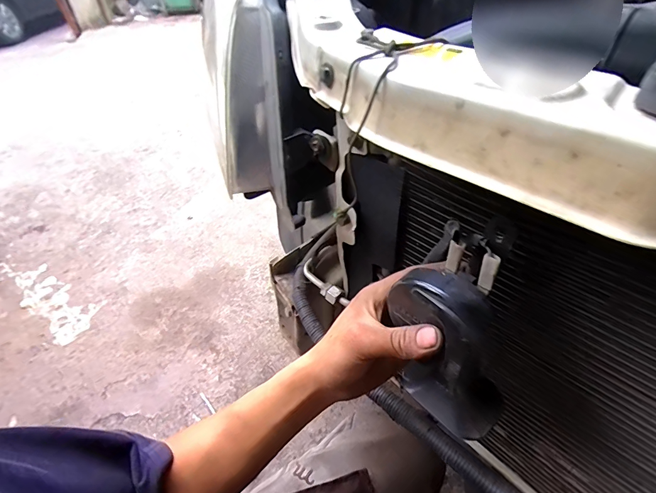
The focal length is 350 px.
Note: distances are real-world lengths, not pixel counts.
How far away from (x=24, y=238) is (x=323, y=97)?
1.676 metres

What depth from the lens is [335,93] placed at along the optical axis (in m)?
0.283

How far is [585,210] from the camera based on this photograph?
0.174 meters

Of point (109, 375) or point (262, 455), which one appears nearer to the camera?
point (262, 455)

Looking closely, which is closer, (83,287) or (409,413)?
(409,413)

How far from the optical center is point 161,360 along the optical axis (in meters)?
1.005

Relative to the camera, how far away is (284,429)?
313mm

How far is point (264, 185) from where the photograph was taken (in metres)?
0.379

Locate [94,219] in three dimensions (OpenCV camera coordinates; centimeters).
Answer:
(-106.4, -12.5, 160.4)

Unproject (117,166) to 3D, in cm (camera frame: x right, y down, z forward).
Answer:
(-124.6, -47.5, 208.6)

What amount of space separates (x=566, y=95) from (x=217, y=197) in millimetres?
1657

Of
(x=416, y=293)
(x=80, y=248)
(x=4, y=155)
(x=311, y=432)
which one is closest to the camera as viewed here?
(x=416, y=293)

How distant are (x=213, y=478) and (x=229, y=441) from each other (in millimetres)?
38

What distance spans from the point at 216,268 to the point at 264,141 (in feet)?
3.317

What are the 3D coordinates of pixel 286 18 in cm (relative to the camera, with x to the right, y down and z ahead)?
(-4.3, -23.4, 36.1)

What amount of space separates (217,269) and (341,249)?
0.971 m

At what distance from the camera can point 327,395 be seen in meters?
0.297

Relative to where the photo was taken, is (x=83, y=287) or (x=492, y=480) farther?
(x=83, y=287)

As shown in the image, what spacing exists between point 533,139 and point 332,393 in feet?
0.778

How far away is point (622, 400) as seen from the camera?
30.1cm

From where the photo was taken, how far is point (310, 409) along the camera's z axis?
0.309 metres

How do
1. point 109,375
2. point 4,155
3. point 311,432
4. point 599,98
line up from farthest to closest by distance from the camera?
1. point 4,155
2. point 109,375
3. point 311,432
4. point 599,98

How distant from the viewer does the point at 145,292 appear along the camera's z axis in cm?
121.2
